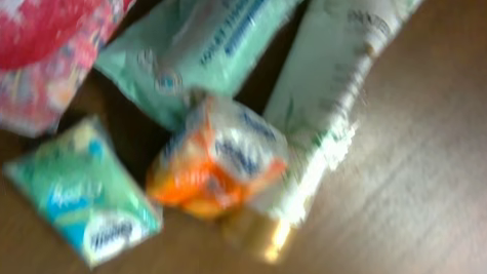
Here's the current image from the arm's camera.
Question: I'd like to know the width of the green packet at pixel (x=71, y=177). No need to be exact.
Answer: 53 mm.

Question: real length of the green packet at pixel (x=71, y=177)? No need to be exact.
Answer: 75 mm.

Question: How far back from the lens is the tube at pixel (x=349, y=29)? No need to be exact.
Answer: 181 mm.

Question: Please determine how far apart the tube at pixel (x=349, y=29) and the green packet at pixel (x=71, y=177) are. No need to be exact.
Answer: 169 mm.

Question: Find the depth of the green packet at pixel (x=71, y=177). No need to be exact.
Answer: 174 mm.

